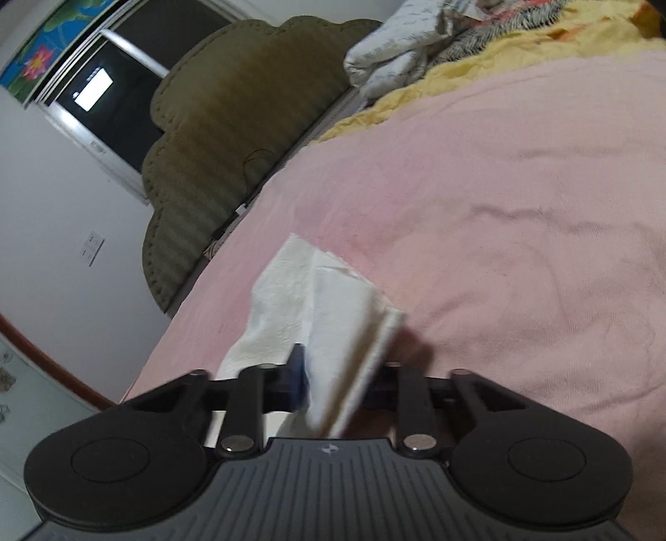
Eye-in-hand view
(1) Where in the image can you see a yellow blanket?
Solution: (479,63)
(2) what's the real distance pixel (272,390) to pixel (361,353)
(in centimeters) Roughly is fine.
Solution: About 3 centimeters, straight-line.
